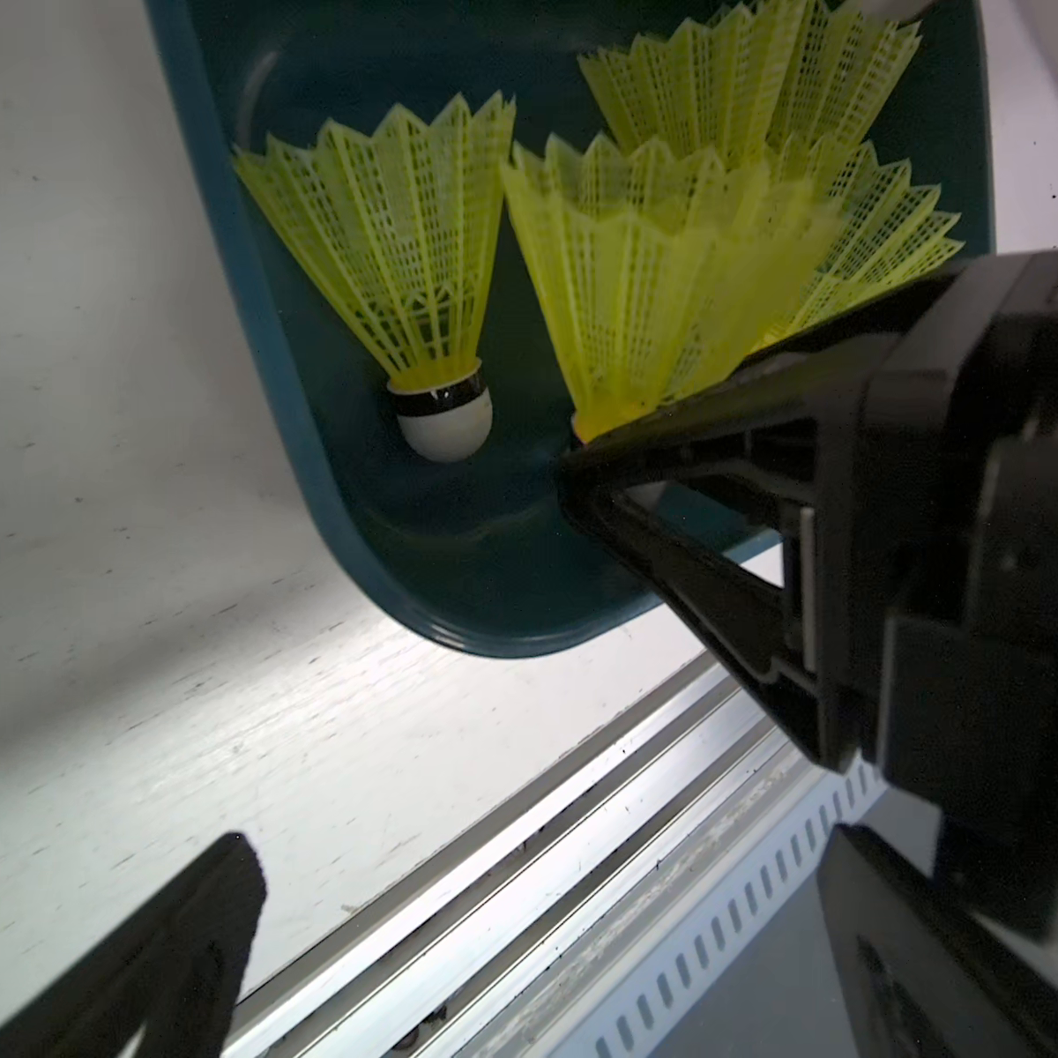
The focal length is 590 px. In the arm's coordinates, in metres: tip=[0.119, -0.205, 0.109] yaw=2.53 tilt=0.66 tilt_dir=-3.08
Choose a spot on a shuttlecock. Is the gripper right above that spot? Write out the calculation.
Shuttlecock: at (692, 90)
Spot straight below the gripper: (384, 678)
Offset right in the image ≈ 0.085 m
Offset up in the image ≈ 0.164 m
Image right, in the arm's axes = (cos(yaw), sin(yaw)) = (cos(2.53), sin(2.53)) = (-0.819, 0.574)
Image up, in the arm's axes = (-sin(yaw), cos(yaw)) = (-0.574, -0.819)
Move = offset right · image right + offset up · image up = 0.085 · (-0.819, 0.574) + 0.164 · (-0.574, -0.819) = (-0.164, -0.086) m
Target = tip + move = (0.119, -0.205) + (-0.164, -0.086) = (-0.045, -0.291) m
Length of the move = √((-0.164)² + (-0.086)²) = 0.185 m
Lined up (within 0.02 m)? 0.185 ≥ 0.02, so no
